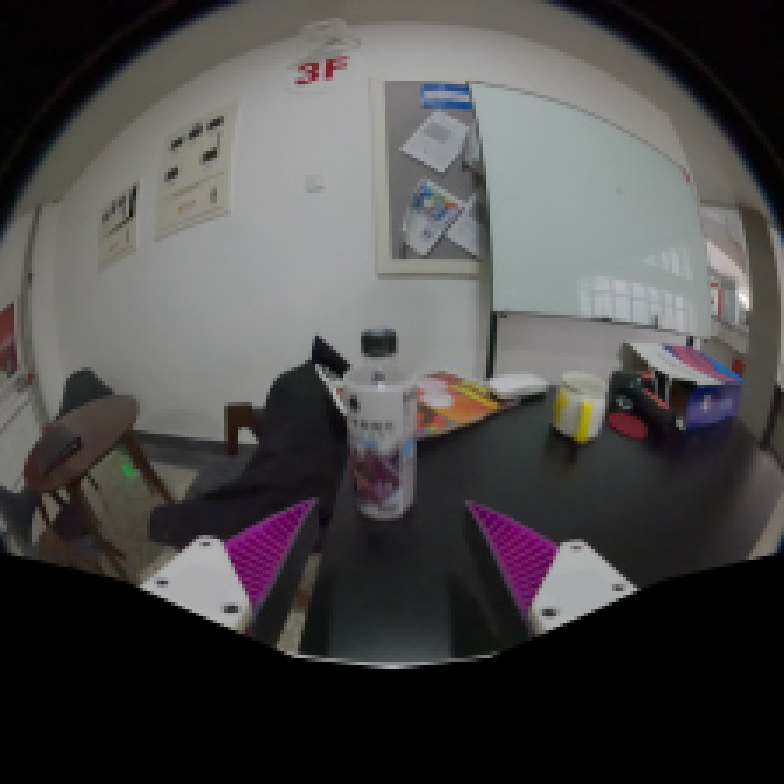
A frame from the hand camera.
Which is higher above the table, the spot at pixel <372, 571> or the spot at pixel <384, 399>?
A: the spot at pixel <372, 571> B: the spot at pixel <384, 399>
B
